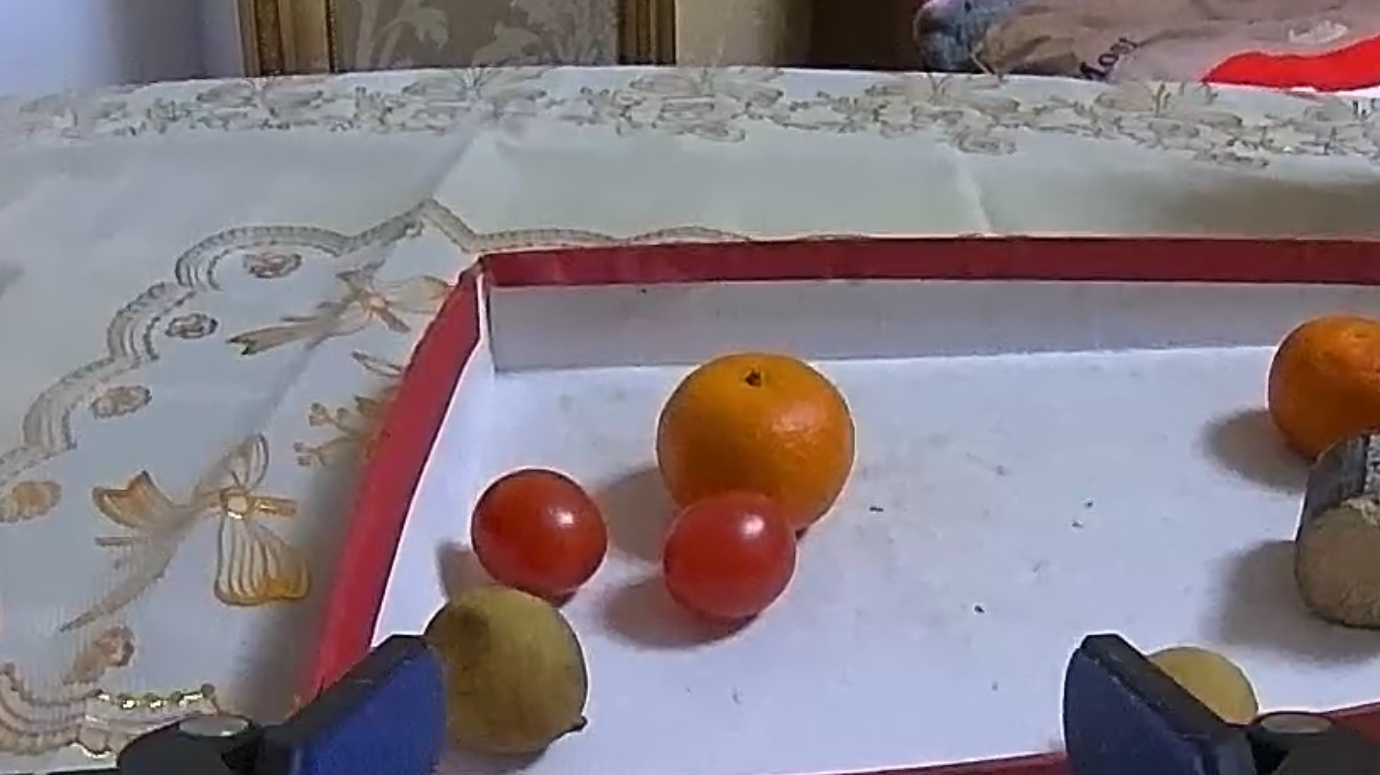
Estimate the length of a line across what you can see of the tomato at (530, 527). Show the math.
Physical span ≈ 2.7 cm
Edges: (489, 486), (585, 581)
Span in pixels = √((585 − 489)² + (581 − 486)²) = 135 px
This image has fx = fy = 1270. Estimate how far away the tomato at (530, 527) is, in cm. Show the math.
Depth = focal length × physical span / span in pixels = 1270 × 2.7 / 135 = 25.4 cm
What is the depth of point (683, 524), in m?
0.25
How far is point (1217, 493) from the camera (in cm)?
29.3
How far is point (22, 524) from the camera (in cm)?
27.1
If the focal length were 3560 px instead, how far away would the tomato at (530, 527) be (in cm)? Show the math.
Depth = focal length × physical span / span in pixels = 3560 × 2.7 / 135 = 71.2 cm
